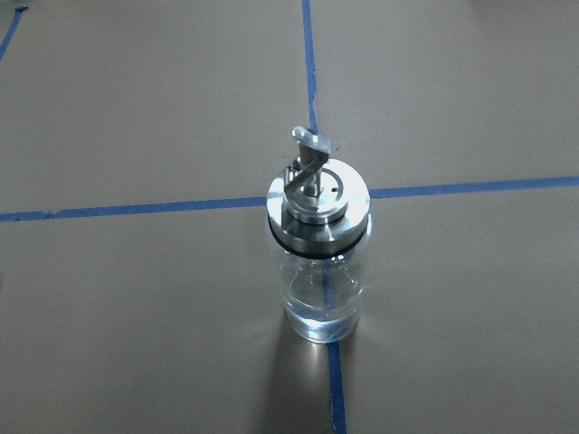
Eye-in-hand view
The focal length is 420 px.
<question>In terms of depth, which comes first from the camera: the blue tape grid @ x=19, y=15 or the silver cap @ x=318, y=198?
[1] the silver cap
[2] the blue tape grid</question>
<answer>1</answer>
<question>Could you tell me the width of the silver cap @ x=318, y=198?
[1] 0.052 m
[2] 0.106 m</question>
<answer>1</answer>
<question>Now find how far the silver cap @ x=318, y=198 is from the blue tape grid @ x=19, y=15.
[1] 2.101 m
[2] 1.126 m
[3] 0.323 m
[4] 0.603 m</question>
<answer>4</answer>
